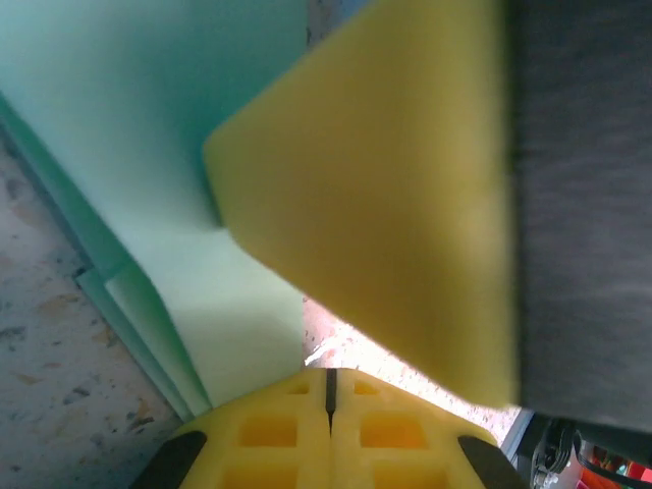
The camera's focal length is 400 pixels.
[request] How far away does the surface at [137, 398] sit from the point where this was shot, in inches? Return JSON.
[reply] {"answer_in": 2.5}
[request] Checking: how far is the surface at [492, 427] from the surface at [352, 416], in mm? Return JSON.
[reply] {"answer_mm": 188}
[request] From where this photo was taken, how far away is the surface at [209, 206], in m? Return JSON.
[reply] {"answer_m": 0.060}
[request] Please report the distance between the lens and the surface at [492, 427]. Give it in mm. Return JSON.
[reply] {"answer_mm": 217}
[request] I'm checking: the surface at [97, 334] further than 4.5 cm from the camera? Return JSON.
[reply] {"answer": true}
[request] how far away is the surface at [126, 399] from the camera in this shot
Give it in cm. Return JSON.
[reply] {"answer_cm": 6.2}
